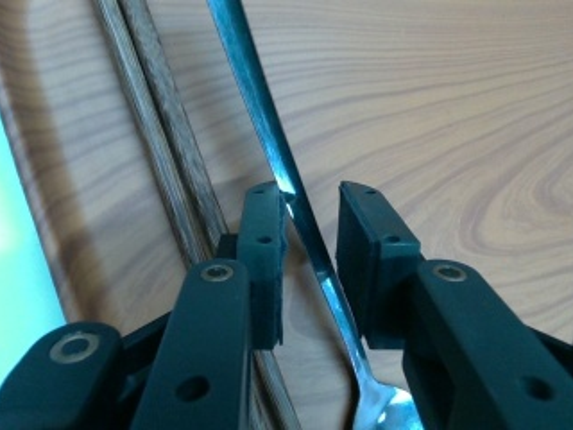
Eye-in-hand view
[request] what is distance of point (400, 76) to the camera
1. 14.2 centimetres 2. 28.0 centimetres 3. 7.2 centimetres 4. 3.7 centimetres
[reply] 1. 14.2 centimetres
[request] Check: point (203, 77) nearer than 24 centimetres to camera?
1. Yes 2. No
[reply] 1. Yes
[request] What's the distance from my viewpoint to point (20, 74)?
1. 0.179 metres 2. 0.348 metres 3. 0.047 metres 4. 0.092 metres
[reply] 4. 0.092 metres
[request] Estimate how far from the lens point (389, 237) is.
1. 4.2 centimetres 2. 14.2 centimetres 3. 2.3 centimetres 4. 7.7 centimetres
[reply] 4. 7.7 centimetres
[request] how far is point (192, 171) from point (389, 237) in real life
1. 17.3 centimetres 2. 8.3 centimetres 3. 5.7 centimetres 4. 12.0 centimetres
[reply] 3. 5.7 centimetres
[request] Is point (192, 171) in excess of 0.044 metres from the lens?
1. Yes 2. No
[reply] 1. Yes
